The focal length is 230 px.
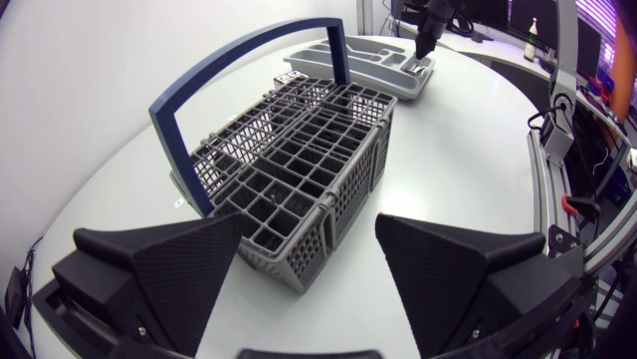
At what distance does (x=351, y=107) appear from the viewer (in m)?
0.24

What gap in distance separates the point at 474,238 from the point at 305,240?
0.12m

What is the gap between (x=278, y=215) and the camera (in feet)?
0.49

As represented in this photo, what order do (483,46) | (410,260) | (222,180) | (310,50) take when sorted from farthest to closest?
(483,46) → (310,50) → (222,180) → (410,260)

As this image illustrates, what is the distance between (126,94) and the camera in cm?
45.5

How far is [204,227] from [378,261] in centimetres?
21.4

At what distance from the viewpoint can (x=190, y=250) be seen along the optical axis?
0.201 feet

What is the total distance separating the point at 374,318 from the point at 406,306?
0.491 ft

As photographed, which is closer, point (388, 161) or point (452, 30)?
point (388, 161)

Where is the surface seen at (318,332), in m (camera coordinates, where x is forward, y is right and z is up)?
(0.181, 0.009, -0.171)

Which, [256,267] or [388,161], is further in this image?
[388,161]

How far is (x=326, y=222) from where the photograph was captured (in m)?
0.18

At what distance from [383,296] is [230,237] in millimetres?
190

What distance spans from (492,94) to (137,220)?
0.88 m

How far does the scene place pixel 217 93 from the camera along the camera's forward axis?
598 mm

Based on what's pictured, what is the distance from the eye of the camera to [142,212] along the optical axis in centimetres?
31.3

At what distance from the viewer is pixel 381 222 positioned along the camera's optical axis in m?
0.10

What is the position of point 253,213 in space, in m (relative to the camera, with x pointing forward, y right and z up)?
(0.156, -0.040, -0.037)

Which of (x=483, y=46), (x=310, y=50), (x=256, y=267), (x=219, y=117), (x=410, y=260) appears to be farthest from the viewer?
(x=483, y=46)

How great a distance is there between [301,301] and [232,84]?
1.989 feet

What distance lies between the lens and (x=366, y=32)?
89.6 centimetres

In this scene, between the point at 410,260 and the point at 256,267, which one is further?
the point at 256,267

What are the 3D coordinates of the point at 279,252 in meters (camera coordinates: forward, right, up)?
(0.130, -0.018, -0.055)
